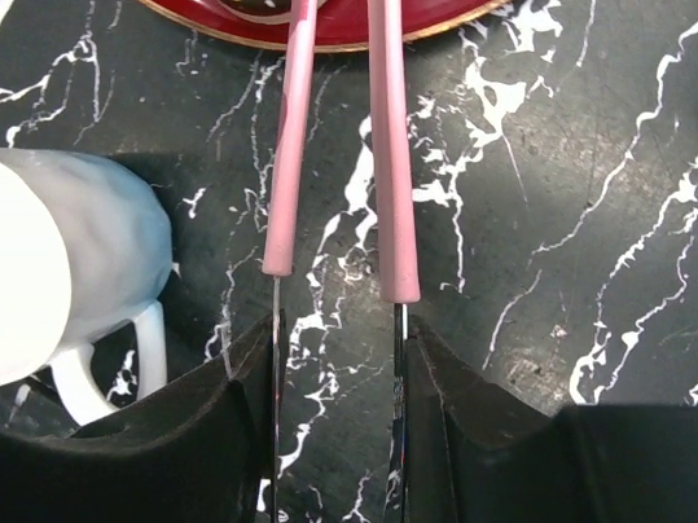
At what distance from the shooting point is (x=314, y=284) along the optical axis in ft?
0.895

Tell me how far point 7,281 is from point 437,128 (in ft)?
0.590

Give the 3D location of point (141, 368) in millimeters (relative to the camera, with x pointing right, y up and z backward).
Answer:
(-95, -49, -260)

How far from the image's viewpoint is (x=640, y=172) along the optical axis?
0.238 m

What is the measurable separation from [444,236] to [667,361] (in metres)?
0.116

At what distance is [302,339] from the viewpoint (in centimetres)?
27.9

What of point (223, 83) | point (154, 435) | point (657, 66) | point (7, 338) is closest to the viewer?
point (154, 435)

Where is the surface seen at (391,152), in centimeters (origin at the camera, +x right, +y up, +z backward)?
(0.9, 2.4, -12.2)

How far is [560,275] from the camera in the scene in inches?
9.89

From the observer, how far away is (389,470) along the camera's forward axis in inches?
11.12

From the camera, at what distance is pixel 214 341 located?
11.31 inches

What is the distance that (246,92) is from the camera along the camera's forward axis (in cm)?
26.3

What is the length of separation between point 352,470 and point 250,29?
214 mm

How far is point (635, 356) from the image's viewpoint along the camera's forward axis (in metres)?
0.251

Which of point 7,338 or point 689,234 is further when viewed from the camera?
point 689,234

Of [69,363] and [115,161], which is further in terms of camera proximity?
[115,161]

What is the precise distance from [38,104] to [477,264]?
229 mm

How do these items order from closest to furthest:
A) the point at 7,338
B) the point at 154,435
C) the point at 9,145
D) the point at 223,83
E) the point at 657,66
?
the point at 154,435 < the point at 7,338 < the point at 657,66 < the point at 223,83 < the point at 9,145

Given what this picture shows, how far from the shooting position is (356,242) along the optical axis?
26.5cm

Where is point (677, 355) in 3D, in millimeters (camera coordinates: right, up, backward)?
(149, -43, -248)

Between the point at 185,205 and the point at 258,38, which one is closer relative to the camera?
the point at 258,38

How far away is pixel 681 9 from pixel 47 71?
0.952 ft

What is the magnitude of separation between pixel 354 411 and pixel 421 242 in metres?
0.091
